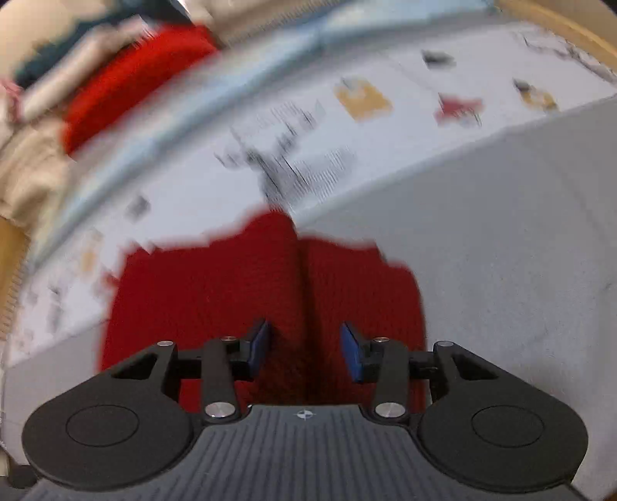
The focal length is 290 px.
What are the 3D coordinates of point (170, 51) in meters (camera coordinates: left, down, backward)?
(0.373, -0.567, -0.578)

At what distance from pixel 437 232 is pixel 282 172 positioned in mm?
213

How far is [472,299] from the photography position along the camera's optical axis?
0.648ft

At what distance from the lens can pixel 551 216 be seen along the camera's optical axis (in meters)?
0.192

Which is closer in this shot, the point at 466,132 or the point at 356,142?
the point at 466,132

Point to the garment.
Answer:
[231,293]

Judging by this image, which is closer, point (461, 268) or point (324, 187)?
point (461, 268)

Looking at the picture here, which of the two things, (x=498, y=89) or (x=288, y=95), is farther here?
(x=288, y=95)

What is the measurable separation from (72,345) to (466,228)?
63.7cm

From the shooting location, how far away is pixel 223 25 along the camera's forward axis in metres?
0.906

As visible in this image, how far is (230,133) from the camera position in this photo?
49.0cm

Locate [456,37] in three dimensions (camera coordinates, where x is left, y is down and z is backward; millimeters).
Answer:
(-308, -453, -402)

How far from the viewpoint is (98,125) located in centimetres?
64.3

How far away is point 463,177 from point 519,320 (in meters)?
0.154

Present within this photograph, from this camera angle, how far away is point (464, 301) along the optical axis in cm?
20.0

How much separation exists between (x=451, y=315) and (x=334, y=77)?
462 millimetres

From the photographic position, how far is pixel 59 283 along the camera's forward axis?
548 mm

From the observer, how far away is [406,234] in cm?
25.2
